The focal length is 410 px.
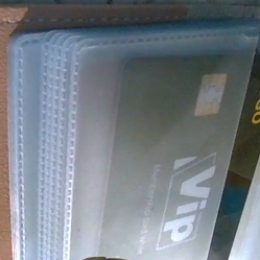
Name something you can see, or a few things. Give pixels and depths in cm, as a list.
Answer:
- dark credit card (184, 173): 11.2 cm
- holder (100, 132): 9.0 cm

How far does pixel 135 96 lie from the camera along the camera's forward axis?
9.1cm

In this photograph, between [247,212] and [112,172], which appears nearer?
[112,172]

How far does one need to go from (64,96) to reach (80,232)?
3.6cm

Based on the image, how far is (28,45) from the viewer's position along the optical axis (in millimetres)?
79

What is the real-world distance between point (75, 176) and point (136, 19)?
0.127 feet

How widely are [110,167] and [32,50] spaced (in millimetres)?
33

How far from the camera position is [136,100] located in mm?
92

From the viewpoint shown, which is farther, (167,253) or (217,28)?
(167,253)

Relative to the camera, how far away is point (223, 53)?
102 mm

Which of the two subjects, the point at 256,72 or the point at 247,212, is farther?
the point at 247,212

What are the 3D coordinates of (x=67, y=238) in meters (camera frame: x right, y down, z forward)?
(-0.015, 0.027, 0.099)

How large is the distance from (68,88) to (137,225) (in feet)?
0.150

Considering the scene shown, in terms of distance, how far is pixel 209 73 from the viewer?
0.333ft

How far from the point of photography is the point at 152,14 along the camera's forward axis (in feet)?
0.316

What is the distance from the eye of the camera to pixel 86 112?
0.086 meters

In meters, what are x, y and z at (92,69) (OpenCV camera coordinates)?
(-0.008, -0.012, 0.082)

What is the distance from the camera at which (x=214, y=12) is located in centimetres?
10.9
